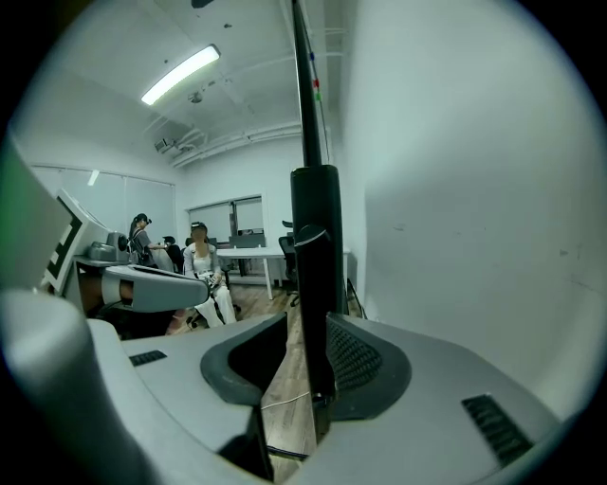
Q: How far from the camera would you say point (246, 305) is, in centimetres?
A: Looks like 201.5 centimetres.
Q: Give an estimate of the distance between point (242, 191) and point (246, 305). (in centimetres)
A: It comes to 213.3 centimetres.
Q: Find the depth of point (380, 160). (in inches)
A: Close to 34.2 inches.
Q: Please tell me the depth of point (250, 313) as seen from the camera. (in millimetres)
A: It's roughly 1805 millimetres from the lens.
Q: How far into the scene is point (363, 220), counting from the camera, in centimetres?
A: That's 146.8 centimetres.
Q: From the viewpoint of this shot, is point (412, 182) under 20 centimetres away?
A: no
